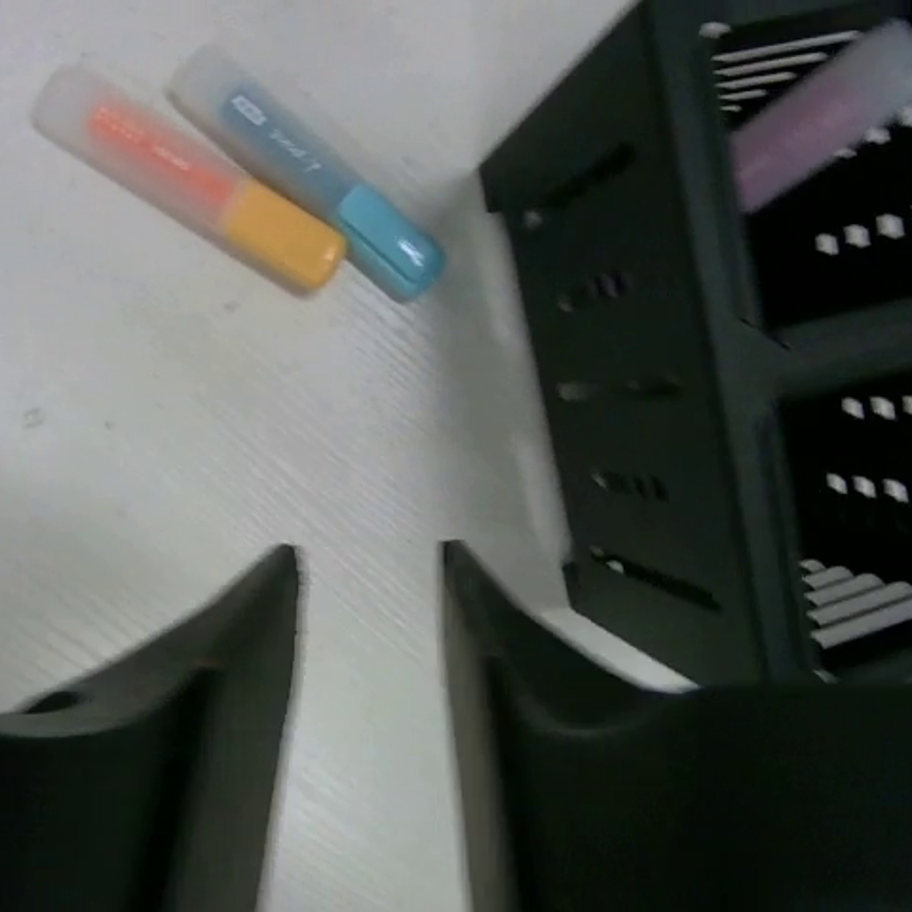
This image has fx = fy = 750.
Prompt: Someone facing the camera is told to glance toward the yellow cap at (268, 227). With 12 o'clock straight ahead, should they glance nearer 9 o'clock or 3 o'clock?
Response: 3 o'clock

Prompt: Would cropping away the right half of this picture keep the yellow cap at (268, 227) in view?
Response: yes

